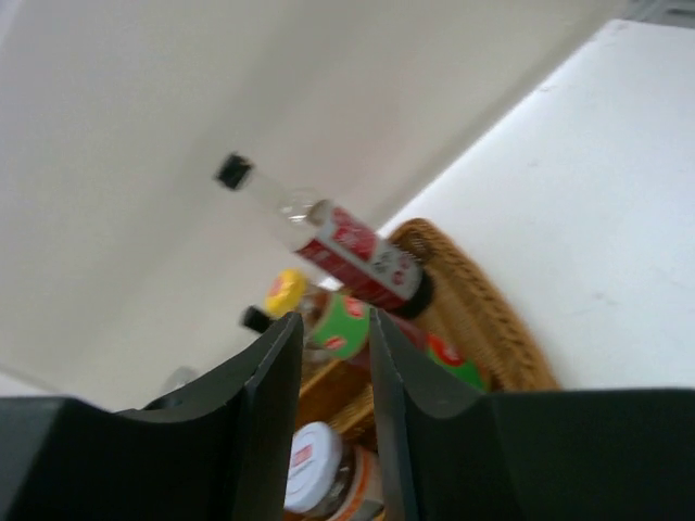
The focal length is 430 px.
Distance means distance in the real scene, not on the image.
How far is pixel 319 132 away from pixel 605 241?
40.6 centimetres

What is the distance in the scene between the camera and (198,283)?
0.757 m

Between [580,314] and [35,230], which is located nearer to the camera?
[580,314]

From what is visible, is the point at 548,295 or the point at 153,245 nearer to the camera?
the point at 548,295

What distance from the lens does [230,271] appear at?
746 mm

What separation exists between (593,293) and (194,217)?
0.569 m

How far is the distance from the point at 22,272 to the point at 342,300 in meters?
0.716

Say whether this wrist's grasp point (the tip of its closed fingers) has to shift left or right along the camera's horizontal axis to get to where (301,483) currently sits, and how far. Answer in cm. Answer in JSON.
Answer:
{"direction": "left", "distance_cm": 2.8}

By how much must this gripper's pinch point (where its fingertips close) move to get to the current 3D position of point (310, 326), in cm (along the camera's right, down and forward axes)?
(-2.0, 2.0, 12.0)

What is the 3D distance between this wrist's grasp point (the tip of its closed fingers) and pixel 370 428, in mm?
251

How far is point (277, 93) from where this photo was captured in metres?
0.581

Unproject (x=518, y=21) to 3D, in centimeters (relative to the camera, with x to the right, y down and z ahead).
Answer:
(21.8, -31.4, 54.5)

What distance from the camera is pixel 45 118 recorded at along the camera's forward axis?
581 millimetres

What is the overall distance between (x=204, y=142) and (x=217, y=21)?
16.1 cm

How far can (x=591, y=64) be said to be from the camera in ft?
1.648

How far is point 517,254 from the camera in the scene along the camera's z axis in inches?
16.31

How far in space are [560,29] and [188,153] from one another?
537 millimetres

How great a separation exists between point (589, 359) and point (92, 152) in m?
0.666

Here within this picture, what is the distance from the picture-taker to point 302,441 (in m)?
0.318

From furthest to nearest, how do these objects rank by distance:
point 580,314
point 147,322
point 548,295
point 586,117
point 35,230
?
point 147,322, point 35,230, point 586,117, point 548,295, point 580,314

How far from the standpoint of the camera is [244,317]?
1.429 ft

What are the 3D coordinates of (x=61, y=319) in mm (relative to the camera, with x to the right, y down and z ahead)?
(-539, 104, 790)

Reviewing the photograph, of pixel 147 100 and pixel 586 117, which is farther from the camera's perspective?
pixel 147 100

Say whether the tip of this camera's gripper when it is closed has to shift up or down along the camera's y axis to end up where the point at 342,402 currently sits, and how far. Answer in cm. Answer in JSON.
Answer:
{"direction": "down", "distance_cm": 13.0}

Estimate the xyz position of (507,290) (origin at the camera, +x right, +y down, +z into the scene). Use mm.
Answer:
(148, 24, 397)

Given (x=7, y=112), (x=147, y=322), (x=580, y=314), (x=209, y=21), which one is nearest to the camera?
(x=580, y=314)

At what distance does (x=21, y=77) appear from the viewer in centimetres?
55.1
